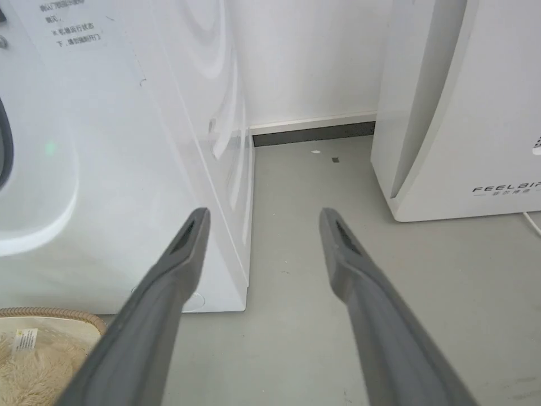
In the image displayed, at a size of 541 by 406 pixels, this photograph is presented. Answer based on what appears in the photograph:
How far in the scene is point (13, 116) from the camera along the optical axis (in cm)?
22.4

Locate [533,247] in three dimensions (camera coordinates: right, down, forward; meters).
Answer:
(0.482, 0.081, 0.510)

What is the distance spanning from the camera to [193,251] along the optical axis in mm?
86

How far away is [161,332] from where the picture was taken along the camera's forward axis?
0.07 m

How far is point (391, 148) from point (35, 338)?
0.66 metres

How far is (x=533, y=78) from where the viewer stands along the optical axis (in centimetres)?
33.7

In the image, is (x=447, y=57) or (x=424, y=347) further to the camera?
(x=447, y=57)

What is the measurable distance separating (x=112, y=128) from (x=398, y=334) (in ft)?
0.75

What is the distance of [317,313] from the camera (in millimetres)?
482

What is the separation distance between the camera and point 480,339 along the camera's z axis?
42.1 centimetres

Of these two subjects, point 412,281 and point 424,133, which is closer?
point 424,133

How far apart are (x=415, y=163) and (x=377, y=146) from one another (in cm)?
15.5

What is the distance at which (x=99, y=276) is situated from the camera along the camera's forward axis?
384 millimetres

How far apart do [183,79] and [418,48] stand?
1.063ft

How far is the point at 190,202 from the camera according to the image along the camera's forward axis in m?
0.27

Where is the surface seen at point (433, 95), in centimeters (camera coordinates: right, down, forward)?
(23.5, -15.6, 40.5)

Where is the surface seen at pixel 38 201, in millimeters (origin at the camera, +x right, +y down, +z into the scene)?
(-265, -2, 299)

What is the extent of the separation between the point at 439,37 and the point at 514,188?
1.033 feet

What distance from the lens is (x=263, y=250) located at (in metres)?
0.59

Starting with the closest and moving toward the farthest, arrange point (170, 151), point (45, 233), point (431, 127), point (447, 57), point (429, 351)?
point (429, 351)
point (170, 151)
point (45, 233)
point (447, 57)
point (431, 127)

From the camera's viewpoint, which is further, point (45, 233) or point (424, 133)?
point (424, 133)

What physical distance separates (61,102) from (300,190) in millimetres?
560

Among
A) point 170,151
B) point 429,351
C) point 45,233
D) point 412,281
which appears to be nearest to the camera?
point 429,351
